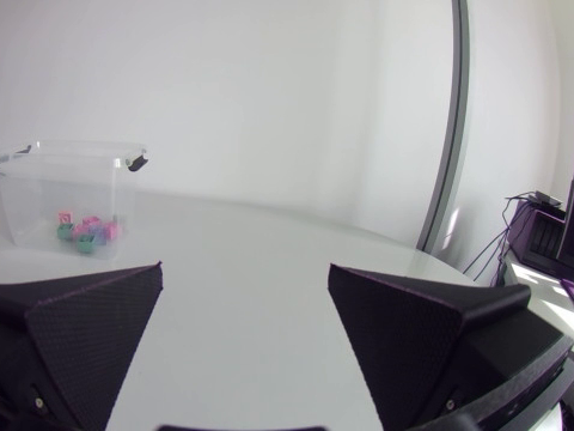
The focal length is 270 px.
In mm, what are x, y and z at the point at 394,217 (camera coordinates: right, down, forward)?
(382, 10, 917)

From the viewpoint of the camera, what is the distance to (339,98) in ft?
2.440

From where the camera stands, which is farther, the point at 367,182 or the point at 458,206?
the point at 458,206

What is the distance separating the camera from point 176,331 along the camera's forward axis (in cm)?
28.9

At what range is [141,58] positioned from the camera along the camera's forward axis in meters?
0.601

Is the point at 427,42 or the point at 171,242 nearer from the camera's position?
the point at 171,242

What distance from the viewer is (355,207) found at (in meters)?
0.877

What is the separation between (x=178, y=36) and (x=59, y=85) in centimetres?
43.4

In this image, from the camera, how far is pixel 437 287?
0.069 m

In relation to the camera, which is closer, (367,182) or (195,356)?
(195,356)

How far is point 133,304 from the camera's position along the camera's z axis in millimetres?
79

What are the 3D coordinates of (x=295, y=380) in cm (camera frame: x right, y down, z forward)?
(1.6, 18.0, 26.0)

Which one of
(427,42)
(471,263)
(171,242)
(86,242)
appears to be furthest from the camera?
(471,263)

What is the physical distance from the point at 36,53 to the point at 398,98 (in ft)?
4.079

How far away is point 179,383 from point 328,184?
2.316 ft

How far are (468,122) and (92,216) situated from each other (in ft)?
2.793

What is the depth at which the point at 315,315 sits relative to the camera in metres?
0.379

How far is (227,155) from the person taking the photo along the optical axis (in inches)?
29.57

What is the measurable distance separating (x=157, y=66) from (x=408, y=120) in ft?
2.613

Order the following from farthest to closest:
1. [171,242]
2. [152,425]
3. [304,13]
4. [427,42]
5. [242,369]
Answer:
[427,42] > [304,13] > [171,242] > [242,369] > [152,425]

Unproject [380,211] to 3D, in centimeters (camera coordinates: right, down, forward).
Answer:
(32.4, -1.2, 89.8)

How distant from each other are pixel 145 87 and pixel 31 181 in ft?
1.564

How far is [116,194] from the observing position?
347mm
